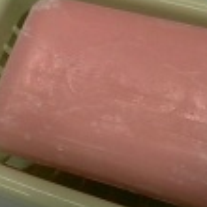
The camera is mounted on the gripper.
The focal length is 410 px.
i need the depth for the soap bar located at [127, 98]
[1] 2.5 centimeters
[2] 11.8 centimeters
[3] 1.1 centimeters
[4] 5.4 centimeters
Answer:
2
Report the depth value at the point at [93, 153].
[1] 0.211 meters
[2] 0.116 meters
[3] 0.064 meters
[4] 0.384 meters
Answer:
2
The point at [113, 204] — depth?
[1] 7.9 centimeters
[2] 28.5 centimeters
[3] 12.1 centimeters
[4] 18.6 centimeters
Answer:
3
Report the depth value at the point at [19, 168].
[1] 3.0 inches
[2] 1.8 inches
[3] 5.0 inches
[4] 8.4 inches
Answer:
3
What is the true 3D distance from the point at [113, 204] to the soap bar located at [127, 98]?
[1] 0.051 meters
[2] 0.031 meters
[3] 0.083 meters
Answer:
2
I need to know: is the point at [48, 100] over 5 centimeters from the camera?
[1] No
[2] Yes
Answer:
2
